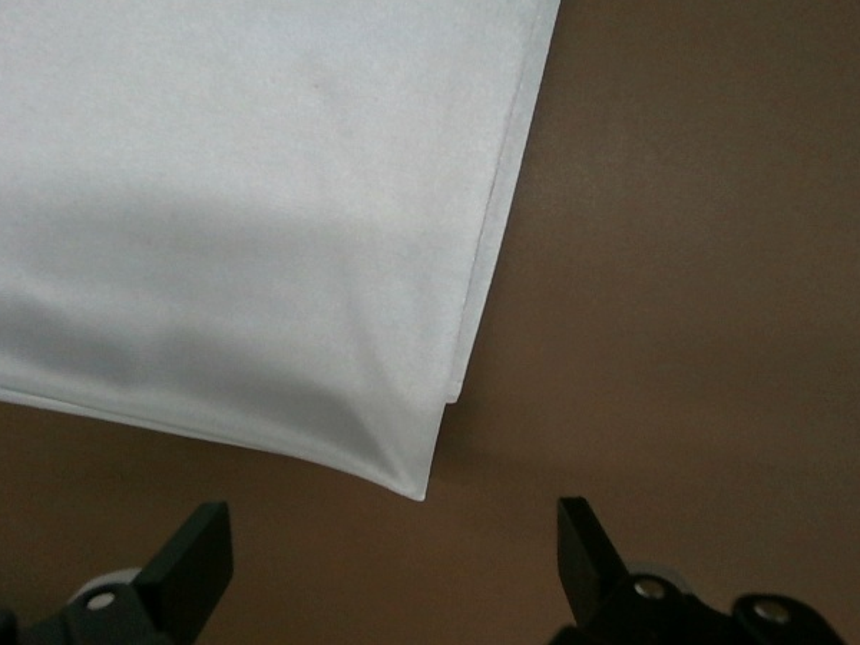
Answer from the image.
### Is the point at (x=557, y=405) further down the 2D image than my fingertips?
no

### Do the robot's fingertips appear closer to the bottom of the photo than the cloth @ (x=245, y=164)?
yes

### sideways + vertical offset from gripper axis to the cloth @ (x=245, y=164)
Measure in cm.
6.4 cm left, 10.8 cm up

